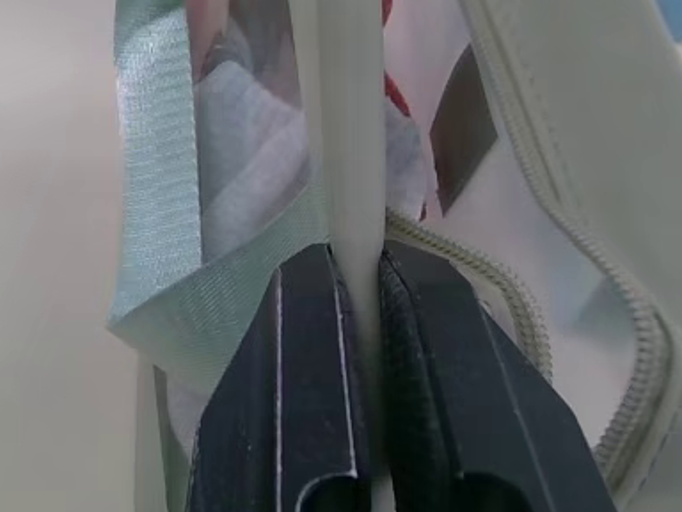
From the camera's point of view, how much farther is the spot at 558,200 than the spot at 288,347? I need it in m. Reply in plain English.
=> Along the optical axis, the spot at 558,200 is offset behind the spot at 288,347 by 0.038 meters.
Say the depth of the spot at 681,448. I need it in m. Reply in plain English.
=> From the lens, the spot at 681,448 is about 0.086 meters away.
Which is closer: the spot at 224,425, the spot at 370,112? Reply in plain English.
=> Looking at the spot at 224,425 and the spot at 370,112, what sits nearer the lens is the spot at 224,425.
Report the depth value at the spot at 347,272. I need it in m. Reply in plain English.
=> The z-distance from the camera to the spot at 347,272 is 0.084 meters.
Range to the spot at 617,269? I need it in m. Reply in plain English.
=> The depth at the spot at 617,269 is 0.096 meters.
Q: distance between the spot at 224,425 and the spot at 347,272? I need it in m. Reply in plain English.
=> A straight line from the spot at 224,425 to the spot at 347,272 would be 0.027 meters long.
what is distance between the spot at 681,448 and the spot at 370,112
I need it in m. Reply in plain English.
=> Going straight from the spot at 681,448 to the spot at 370,112 covers 0.055 meters.
